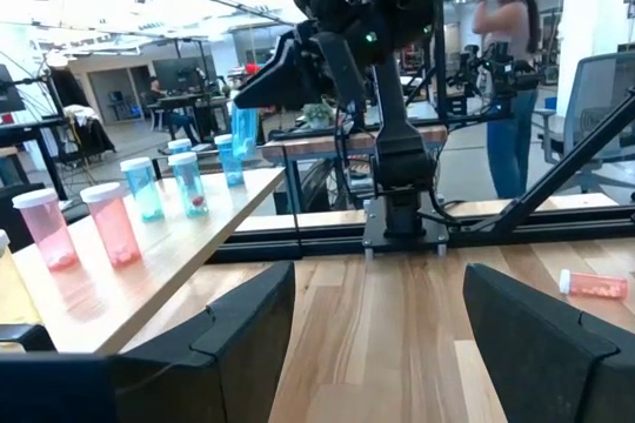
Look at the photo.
**Which one is the hand closer to, the white cap at column 38, row 197 or the pink-red medicine bottle at column 579, row 283?**
the white cap

